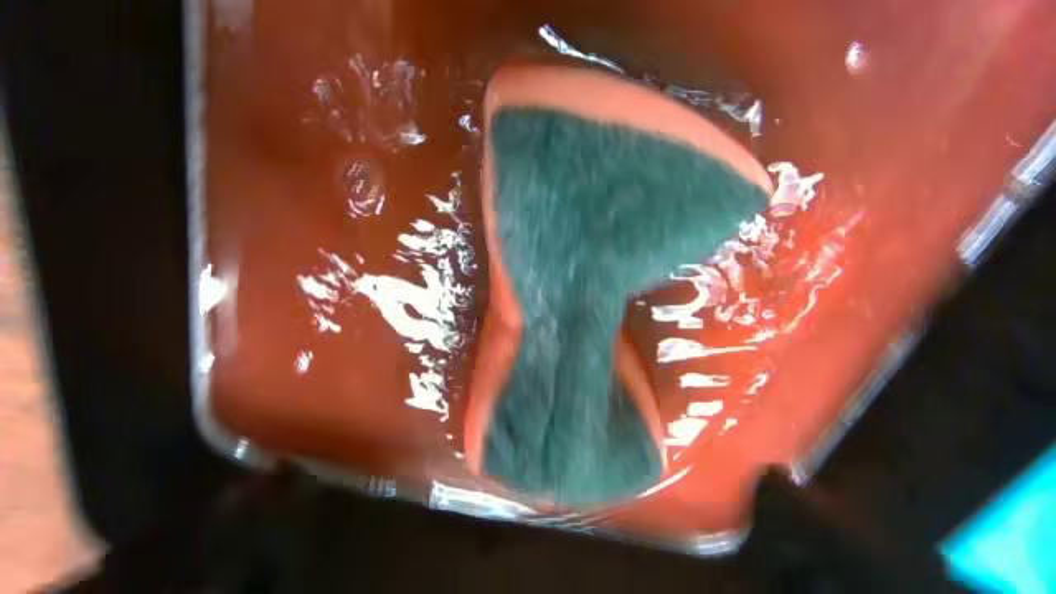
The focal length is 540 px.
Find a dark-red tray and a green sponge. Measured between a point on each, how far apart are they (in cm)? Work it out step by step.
Dark-red tray: pixel (314, 197), depth ≈ 12.1 cm
Green sponge: pixel (603, 314), depth ≈ 10.6 cm
Difference in the image plane ≈ 6.8 cm
Depth difference = 12.1 - 10.6 = 1.5 cm
Total distance = √(difference in the image plane² + depth difference²) = √(6.8² + 1.5²) = 7.0 cm
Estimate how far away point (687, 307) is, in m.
0.133
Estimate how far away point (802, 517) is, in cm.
8.1
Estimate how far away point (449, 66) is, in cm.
10.7
